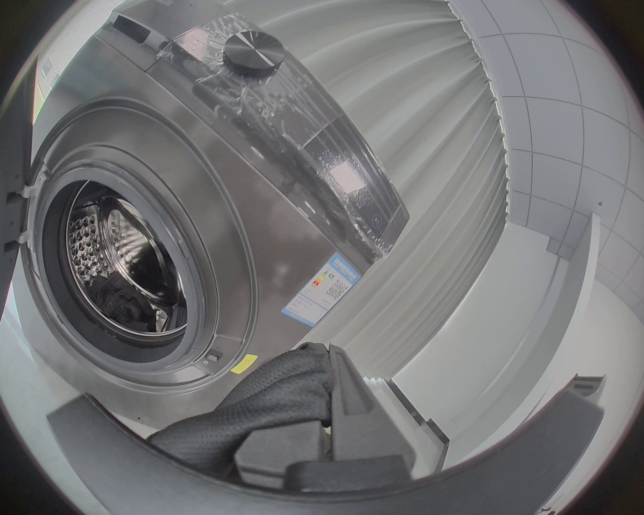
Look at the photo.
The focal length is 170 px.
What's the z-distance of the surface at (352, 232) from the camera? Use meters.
0.216 meters
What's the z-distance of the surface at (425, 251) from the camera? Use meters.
1.001 meters
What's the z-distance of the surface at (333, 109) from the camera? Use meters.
0.158 meters
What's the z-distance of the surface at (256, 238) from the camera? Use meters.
0.180 meters
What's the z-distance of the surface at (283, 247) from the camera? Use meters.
0.195 meters
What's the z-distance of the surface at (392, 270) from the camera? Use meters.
0.935 meters
